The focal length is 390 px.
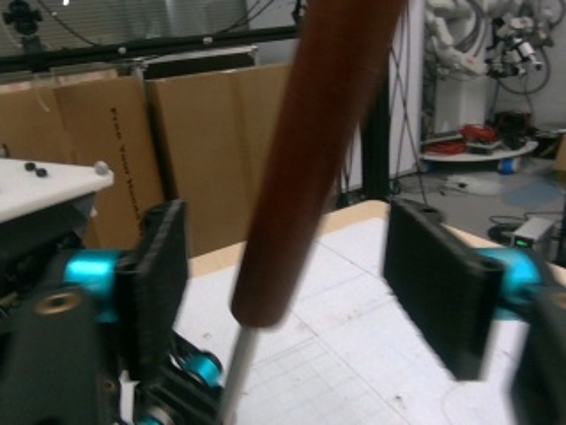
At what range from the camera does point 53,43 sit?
99.2 cm

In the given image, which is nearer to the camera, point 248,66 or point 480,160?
point 248,66

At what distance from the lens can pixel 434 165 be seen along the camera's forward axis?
10.064 ft

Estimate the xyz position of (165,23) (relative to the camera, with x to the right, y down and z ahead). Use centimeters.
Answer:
(-80.3, -128.5, 254.4)

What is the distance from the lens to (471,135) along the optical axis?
9.542 feet

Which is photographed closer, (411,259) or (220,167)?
(411,259)

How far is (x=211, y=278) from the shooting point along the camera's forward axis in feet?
1.780

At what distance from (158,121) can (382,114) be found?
1.007m

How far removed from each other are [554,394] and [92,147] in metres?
1.478

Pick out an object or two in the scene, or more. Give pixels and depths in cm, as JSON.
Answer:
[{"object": "handle", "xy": [315, 160], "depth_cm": 8.9}]

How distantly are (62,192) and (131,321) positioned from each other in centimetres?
10.5

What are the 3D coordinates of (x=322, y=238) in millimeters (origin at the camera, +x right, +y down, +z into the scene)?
(62, 41, 630)

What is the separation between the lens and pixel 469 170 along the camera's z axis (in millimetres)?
2974

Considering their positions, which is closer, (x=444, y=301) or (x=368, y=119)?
(x=444, y=301)

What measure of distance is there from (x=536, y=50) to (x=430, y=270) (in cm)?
356.4

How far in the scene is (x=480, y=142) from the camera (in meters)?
2.881

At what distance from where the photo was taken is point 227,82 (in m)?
1.833

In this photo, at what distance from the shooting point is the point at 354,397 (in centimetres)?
34.0
